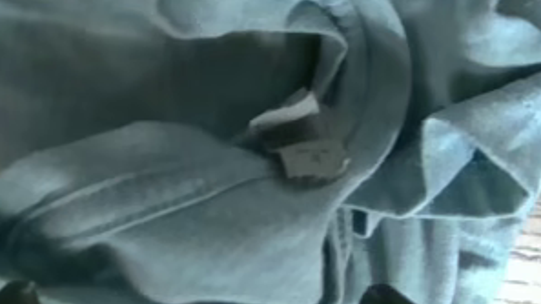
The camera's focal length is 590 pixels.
**Is the spot at pixel 48,173 further back in the scene than the spot at pixel 441,255? Reply YES or NO.**
NO

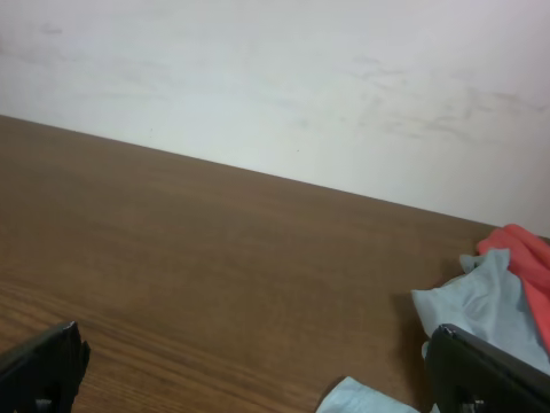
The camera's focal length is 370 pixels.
**Is the spot at pixel 16,88 further back in the scene than the spot at pixel 4,285? Reply YES or NO.**
YES

